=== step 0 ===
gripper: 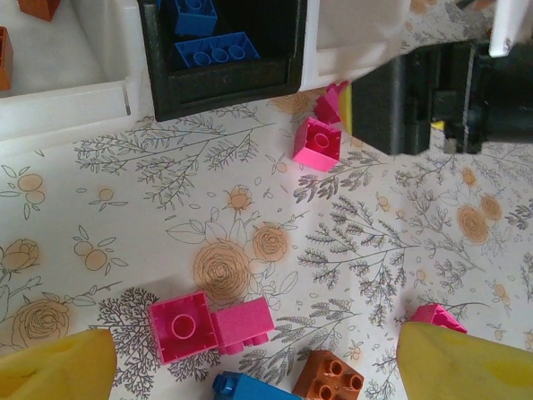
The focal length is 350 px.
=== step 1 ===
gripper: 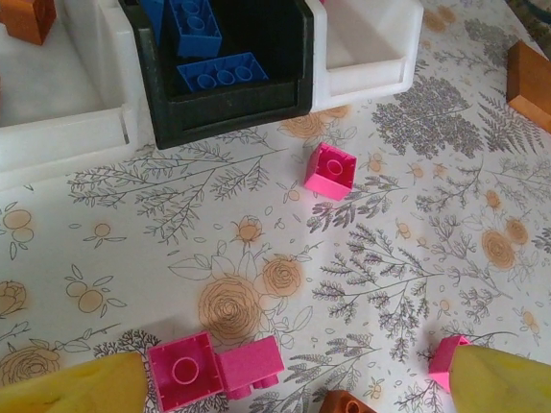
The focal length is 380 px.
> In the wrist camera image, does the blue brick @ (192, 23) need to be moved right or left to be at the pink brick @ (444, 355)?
right
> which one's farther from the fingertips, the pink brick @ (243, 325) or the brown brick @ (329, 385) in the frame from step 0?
brown brick
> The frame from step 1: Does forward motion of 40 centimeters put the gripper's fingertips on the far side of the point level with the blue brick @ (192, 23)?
yes
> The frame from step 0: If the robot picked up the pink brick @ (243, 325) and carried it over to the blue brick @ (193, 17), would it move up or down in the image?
up
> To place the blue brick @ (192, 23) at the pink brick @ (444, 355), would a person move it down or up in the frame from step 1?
down
